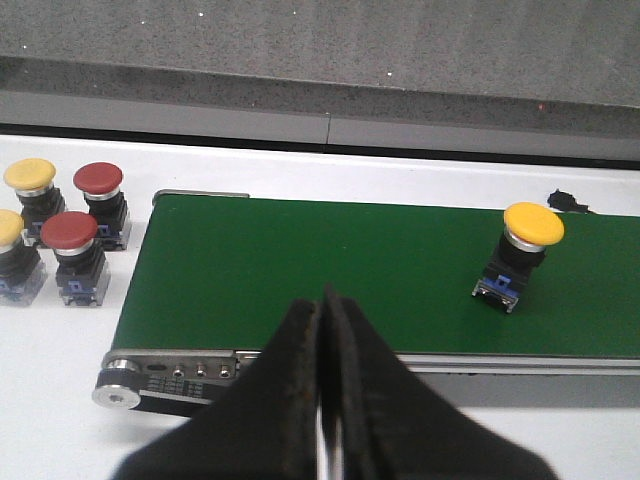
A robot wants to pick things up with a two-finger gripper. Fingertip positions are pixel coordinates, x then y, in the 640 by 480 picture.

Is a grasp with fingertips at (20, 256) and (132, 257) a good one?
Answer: No

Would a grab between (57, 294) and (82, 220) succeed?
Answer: Yes

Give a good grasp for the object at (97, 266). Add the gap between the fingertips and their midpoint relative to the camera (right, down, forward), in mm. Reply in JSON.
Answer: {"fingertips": [[43, 283], [122, 244]], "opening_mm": 62, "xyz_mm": [-182, 33, 383]}

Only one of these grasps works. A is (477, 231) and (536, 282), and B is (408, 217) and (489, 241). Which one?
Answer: A

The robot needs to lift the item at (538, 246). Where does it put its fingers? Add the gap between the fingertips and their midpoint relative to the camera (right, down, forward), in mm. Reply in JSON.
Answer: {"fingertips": [[475, 239], [562, 269]], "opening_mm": 61, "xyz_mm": [142, 25, 356]}

